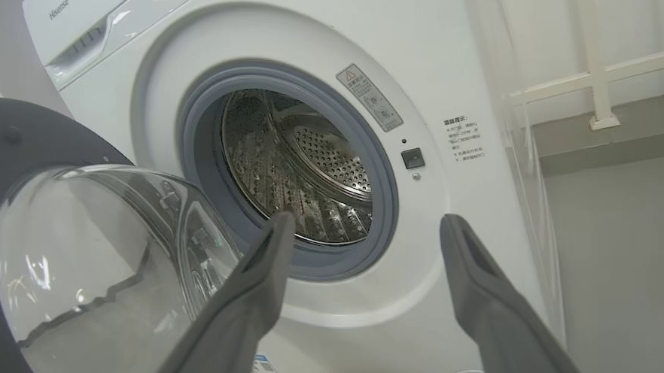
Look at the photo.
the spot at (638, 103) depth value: 102 centimeters
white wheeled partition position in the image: no white wheeled partition in view
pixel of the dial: not visible
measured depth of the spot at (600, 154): 96 centimeters
